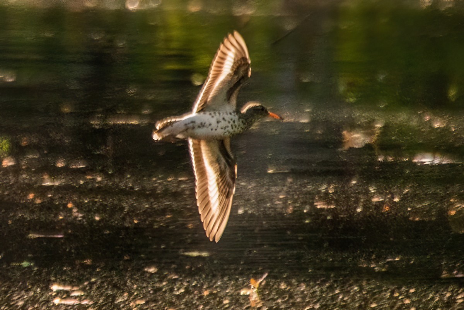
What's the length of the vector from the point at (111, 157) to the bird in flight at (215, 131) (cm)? 25.3
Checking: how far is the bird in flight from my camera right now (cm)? 101.1
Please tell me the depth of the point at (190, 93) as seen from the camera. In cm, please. 113.7
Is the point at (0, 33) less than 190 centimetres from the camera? yes
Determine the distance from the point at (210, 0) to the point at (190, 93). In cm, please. 17.7
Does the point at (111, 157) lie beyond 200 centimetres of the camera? no
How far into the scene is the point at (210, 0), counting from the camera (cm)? 112.1
